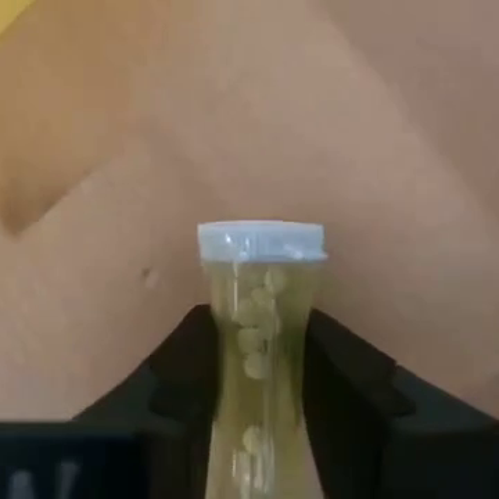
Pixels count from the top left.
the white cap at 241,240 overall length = 0.026 meters
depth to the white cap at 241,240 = 0.095 meters
